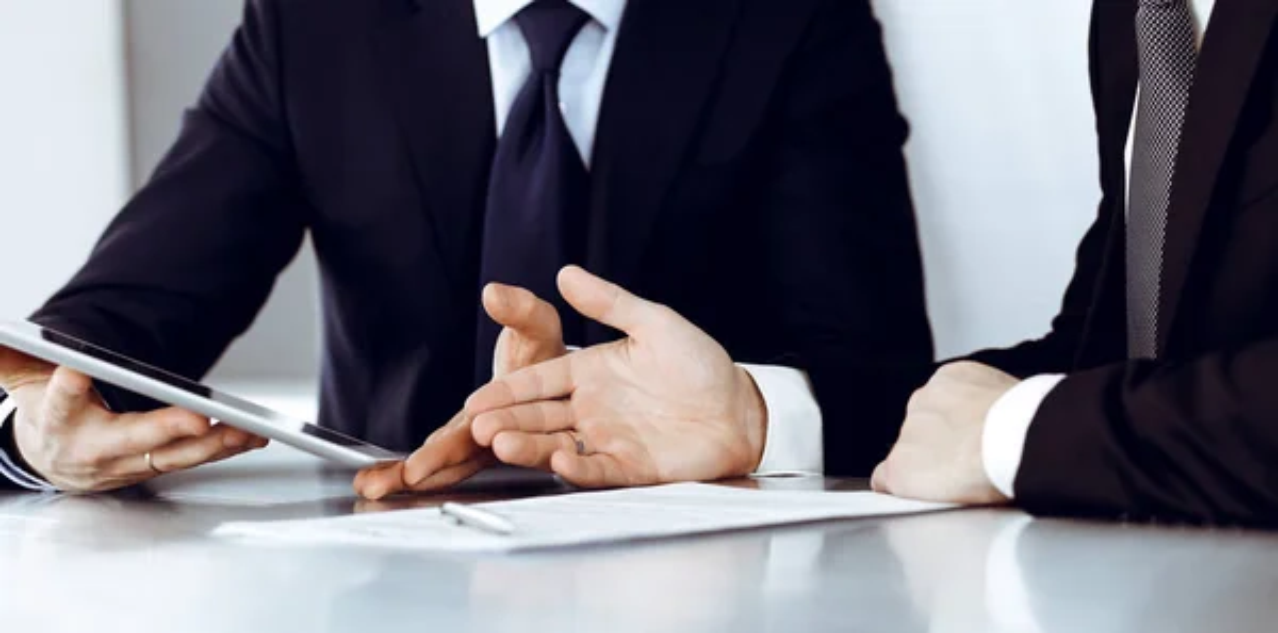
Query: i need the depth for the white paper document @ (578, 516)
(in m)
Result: I'd estimate 1.368 m.
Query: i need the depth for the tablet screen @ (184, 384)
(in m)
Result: I'd estimate 1.544 m.
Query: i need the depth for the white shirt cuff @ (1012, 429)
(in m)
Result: I'd estimate 1.532 m.
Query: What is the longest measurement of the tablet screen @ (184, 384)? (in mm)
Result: Maybe 233 mm.
